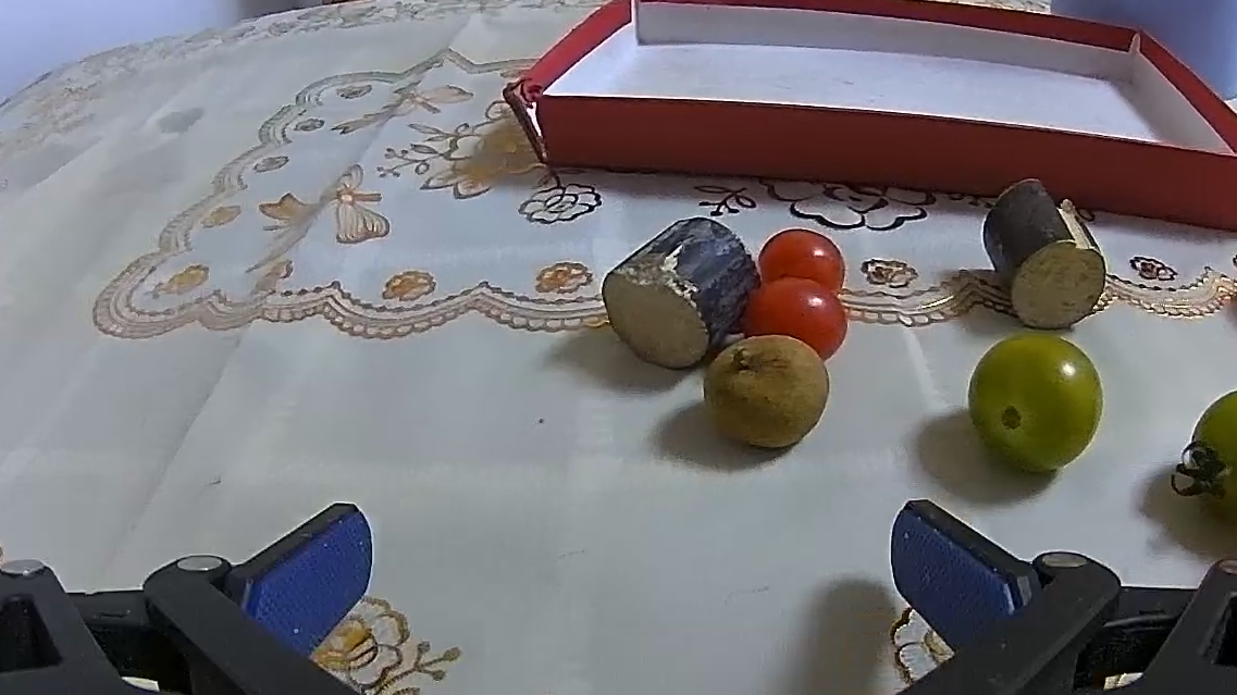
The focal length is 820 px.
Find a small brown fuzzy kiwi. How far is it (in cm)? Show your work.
Location: (764, 389)
Edge pixels: (704, 392), (828, 392)
Span in pixels = 828 - 704 = 124 px
Actual span: about 3.0 cm
Distance = focal length * actual span / span in pixels = 820 * 3.0 / 124 = 19.8 cm
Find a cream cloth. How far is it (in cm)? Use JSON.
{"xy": [250, 276], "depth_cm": 28.2}
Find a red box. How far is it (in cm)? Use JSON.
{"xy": [1139, 149], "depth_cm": 27.0}
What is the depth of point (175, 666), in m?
0.082
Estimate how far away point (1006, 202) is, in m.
0.243
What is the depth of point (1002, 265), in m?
0.236
